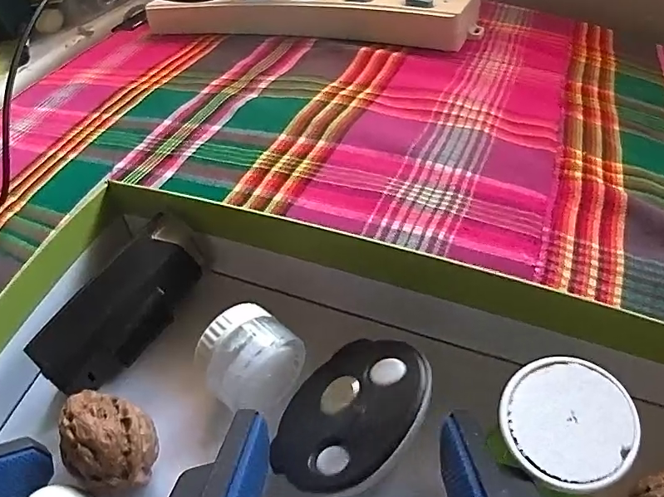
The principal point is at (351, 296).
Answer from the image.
<question>so where's the black oval remote relative to the camera? x, y, z please, in metres, axes x right, y down, z forward.</question>
<answer>(-0.002, 0.033, 0.118)</answer>
<question>camera frame is x right, y down, z forward. where is the white jar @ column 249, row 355, in metres?</question>
<answer>(-0.025, 0.015, 0.128)</answer>
